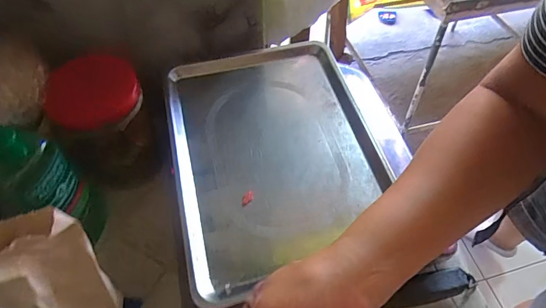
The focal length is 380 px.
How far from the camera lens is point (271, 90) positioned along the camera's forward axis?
506 mm

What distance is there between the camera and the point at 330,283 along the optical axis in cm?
26.7

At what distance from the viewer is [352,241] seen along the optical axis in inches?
11.15

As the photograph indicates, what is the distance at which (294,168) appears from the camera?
44.9cm

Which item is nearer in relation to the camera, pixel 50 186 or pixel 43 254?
pixel 43 254

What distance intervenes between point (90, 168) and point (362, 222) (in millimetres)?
373

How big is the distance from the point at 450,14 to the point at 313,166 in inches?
27.36

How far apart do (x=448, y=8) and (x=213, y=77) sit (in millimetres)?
672

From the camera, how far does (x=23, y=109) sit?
0.40 meters

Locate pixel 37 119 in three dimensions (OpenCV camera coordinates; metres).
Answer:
(-0.247, -0.037, 0.412)

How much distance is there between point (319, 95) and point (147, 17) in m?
0.26

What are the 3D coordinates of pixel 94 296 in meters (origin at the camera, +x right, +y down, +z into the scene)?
(-0.163, 0.129, 0.364)

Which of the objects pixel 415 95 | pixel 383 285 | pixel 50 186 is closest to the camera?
pixel 383 285

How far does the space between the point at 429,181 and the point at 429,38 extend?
1905 mm

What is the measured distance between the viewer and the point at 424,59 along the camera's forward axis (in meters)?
1.87

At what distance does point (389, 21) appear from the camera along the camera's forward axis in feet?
6.49

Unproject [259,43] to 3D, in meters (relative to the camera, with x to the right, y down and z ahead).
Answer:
(-0.019, -0.167, 0.563)

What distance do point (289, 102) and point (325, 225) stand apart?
17.5cm

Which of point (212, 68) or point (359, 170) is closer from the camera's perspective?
point (359, 170)

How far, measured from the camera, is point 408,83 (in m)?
1.77

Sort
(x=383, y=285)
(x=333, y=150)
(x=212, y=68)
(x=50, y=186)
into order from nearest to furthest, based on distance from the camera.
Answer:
(x=383, y=285) → (x=50, y=186) → (x=333, y=150) → (x=212, y=68)

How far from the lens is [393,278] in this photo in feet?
0.92

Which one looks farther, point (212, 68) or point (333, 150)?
point (212, 68)
